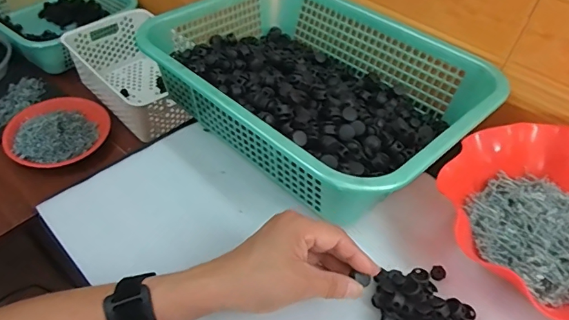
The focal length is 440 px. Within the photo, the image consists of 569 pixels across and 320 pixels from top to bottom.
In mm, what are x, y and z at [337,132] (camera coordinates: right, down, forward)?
(54, -28, 469)

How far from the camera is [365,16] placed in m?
0.652

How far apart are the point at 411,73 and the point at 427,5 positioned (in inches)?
3.52

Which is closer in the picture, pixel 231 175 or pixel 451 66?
pixel 231 175

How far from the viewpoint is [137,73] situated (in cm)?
104.5

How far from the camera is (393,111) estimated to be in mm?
573

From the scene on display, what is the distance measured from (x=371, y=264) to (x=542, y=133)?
0.914ft

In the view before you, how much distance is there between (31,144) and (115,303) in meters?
0.576

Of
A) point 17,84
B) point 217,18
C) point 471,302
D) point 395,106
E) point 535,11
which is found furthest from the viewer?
point 17,84

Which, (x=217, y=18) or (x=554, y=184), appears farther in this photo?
(x=217, y=18)

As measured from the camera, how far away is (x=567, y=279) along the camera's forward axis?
1.454 feet

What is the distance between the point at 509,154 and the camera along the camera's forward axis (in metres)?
0.532

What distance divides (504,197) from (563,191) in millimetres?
61

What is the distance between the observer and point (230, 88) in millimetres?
496

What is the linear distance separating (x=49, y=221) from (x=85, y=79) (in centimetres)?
59.8

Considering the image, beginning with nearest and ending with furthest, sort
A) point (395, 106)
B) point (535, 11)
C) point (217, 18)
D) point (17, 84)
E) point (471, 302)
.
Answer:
point (471, 302), point (535, 11), point (395, 106), point (217, 18), point (17, 84)

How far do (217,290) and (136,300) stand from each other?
0.063 meters

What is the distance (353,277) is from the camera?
391 mm

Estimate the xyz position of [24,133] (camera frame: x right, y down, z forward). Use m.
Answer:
(-0.487, -0.049, 0.790)

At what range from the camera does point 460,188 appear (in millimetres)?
510

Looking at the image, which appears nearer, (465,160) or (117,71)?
(465,160)

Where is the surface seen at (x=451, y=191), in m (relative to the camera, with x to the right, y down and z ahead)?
(0.178, 0.034, 0.500)

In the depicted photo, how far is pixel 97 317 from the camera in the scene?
333 millimetres
